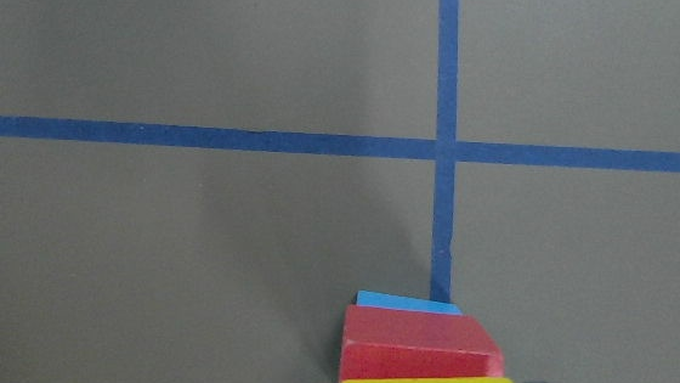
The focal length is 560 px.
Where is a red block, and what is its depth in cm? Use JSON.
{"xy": [390, 343], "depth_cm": 18.4}
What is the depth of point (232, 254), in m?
0.270
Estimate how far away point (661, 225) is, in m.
0.280
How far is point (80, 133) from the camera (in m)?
0.272
